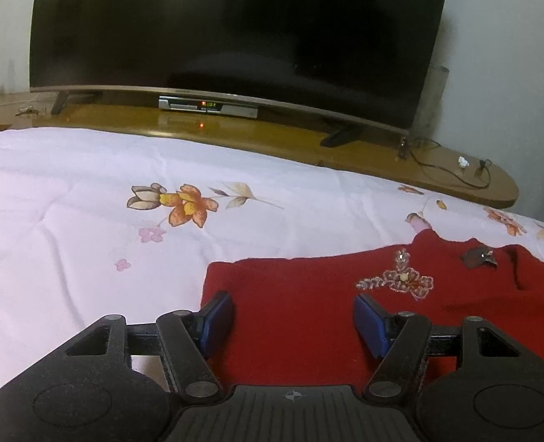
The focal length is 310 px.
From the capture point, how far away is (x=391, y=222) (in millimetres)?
273

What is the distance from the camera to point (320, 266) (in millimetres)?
197

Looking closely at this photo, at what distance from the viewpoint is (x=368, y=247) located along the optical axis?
0.770ft

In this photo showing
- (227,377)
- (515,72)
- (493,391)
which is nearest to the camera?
(493,391)

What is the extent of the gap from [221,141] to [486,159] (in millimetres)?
995

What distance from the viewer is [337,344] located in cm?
13.6

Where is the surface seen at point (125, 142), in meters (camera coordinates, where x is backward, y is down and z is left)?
(-0.313, -0.086, 0.165)

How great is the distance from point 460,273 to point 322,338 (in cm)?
14.9

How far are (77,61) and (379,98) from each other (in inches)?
32.83

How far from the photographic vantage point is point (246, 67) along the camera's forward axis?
0.684 metres

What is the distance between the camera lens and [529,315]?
0.169m

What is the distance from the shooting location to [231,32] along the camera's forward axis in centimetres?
63.5

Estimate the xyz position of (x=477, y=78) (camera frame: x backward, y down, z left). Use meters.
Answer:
(-0.834, -0.509, -0.715)

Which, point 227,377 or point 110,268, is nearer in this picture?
point 227,377

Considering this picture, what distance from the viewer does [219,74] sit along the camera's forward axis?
0.695m

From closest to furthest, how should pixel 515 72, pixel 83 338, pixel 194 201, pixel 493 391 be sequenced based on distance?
pixel 493 391 → pixel 83 338 → pixel 194 201 → pixel 515 72

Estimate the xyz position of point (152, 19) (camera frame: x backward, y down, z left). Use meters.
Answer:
(-0.614, -0.499, 0.309)

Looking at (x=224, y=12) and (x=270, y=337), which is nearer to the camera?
(x=270, y=337)

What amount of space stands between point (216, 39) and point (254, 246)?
638mm

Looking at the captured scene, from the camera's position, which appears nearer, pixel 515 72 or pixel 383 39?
pixel 383 39

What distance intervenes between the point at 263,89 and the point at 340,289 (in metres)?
0.652

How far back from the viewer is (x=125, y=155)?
0.288 metres

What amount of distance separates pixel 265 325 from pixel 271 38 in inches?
27.16
